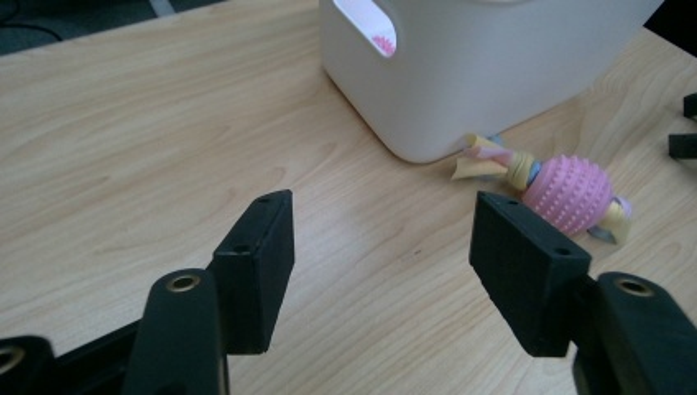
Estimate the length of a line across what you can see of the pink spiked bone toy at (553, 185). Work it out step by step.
Physical size ≈ 12.5 cm
Endpoints: (468, 144), (629, 222)
Size in pixels = √((629 - 468)² + (222 - 144)²) = 179 px
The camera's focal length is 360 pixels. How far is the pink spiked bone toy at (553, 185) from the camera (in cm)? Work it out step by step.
Distance from the camera = focal length × physical size / size in pixels = 360 × 12.5 / 179 = 25.1 cm
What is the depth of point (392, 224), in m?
0.270
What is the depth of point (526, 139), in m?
0.333
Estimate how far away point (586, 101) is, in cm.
37.1
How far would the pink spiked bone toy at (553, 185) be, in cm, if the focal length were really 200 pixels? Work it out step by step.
Distance from the camera = focal length × physical size / size in pixels = 200 × 12.5 / 179 = 14.0 cm
